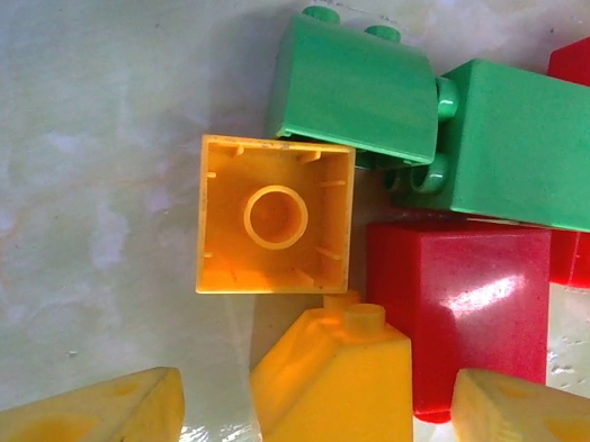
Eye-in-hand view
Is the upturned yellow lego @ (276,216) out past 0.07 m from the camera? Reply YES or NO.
YES
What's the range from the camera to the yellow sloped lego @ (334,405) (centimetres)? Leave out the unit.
7.8
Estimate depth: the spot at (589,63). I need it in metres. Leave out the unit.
0.108
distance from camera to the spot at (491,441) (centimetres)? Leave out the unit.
7.4
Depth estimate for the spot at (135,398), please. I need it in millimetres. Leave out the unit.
76
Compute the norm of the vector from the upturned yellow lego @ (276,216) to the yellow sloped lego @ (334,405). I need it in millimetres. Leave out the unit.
44
